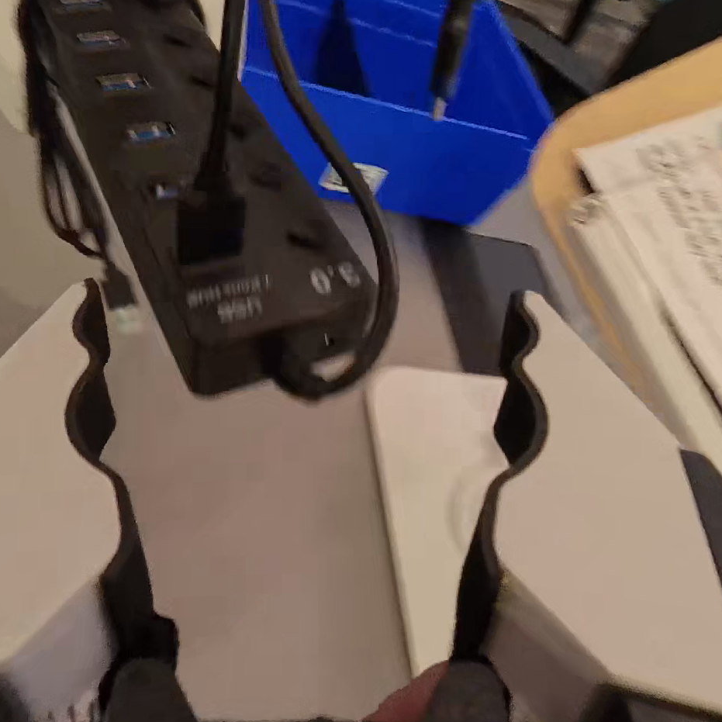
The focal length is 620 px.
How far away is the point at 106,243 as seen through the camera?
0.196 metres

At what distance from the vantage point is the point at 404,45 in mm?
597

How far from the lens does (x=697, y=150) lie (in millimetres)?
296

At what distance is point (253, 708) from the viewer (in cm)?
28.5

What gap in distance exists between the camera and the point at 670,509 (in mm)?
83

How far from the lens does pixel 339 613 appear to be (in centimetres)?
32.5

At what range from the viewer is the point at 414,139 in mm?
450

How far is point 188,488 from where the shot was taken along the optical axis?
0.325 metres

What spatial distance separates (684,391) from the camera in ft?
0.791
